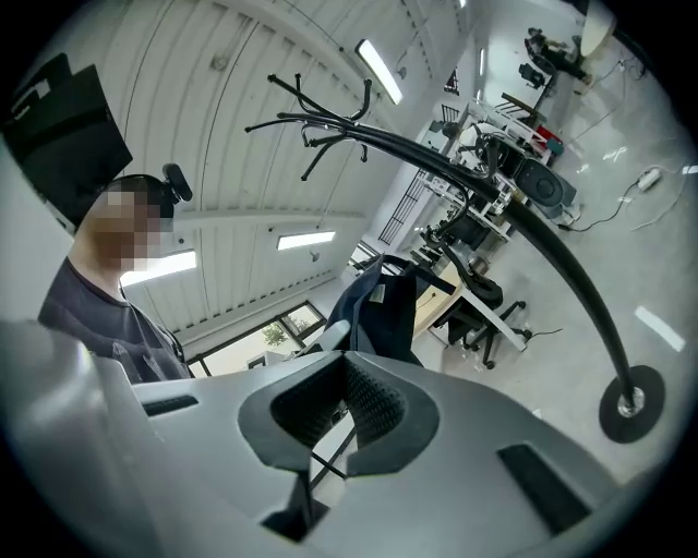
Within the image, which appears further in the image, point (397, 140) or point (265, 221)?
point (265, 221)

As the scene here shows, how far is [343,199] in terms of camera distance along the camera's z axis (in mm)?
2960

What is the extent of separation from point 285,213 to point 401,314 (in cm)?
223.4

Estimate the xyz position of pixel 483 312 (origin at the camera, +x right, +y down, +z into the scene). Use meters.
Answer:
(0.909, 0.259, 0.893)

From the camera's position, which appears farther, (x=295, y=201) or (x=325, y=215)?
(x=325, y=215)

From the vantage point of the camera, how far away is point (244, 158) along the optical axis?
1296mm

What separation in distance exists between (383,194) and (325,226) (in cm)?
199.0

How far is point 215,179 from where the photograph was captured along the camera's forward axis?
1.206 metres

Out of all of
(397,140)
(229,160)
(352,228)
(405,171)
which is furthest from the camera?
(405,171)

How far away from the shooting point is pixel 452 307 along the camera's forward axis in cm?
105.8

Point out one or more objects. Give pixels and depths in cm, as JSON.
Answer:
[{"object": "cap", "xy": [382, 310], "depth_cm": 24.8}]

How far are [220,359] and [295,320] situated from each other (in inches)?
64.97

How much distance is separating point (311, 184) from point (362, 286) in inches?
94.17

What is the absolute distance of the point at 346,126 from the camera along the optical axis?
13.00 inches

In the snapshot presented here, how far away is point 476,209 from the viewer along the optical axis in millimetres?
2370

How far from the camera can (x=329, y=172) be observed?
2.290 metres

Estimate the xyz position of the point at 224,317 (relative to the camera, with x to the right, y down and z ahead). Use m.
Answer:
(-2.088, 0.762, 2.390)

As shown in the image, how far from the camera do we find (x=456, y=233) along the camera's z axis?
2802mm
